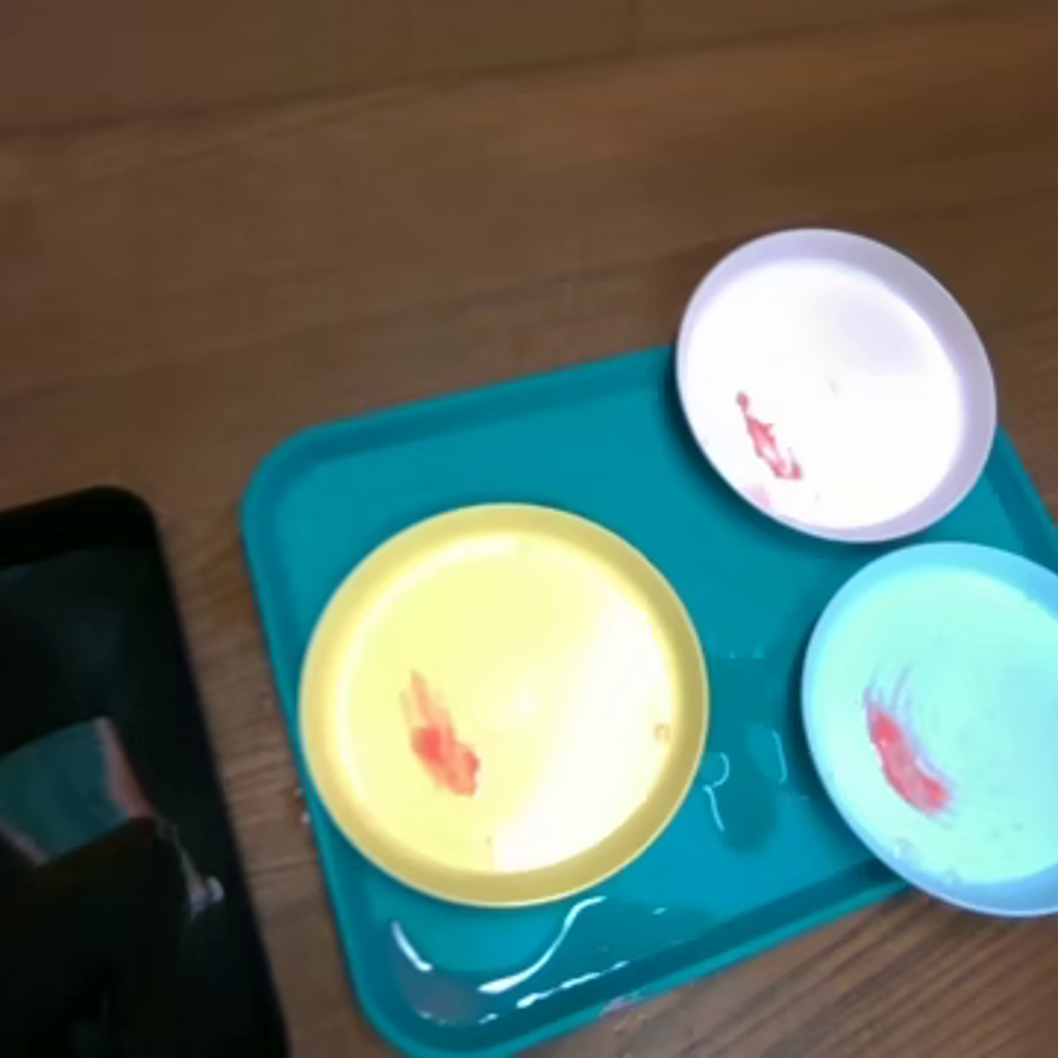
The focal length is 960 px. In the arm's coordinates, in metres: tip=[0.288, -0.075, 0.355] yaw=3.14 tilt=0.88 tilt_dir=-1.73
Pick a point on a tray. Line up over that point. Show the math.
Tray: pixel (480, 980)
Where the gripper would land: (495, 926)
Gap right in the image: about -0.005 m
Gap up in the image: about -0.022 m
Image right, in the arm's axes = (cos(yaw), sin(yaw)) = (cos(3.14), sin(3.14)) = (-1.000, 0.002)
Image up, in the arm's axes = (-sin(yaw), cos(yaw)) = (-0.002, -1.000)
Move = gap right * image right + gap up * image up = -0.005 * (-1.000, 0.002) + (-0.022) * (-0.002, -1.000) = (0.005, 0.022) m
Goal = tip + move = (0.288, -0.075) + (0.005, 0.022) = (0.293, -0.053) m
Distance to move = sqrt(0.005^2 + 0.022^2) = 0.023 m
Already lined up (within 0.02 m)? 0.023 >= 0.02, so no
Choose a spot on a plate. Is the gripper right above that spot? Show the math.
Plate: pixel (506, 662)
Where the gripper would land: (495, 926)
Gap right in the image: about -0.003 m
Gap up in the image: about 0.118 m
Image right, in the arm's axes = (cos(yaw), sin(yaw)) = (cos(3.14), sin(3.14)) = (-1.000, 0.002)
Image up, in the arm's axes = (-sin(yaw), cos(yaw)) = (-0.002, -1.000)
Move = gap right * image right + gap up * image up = -0.003 * (-1.000, 0.002) + 0.118 * (-0.002, -1.000) = (0.003, -0.118) m
Goal = tip + move = (0.288, -0.075) + (0.003, -0.118) = (0.291, -0.193) m
Distance to move = sqrt(0.003^2 + (-0.118)^2) = 0.118 m
Lined up (within 0.02 m)? 0.118 >= 0.02, so no
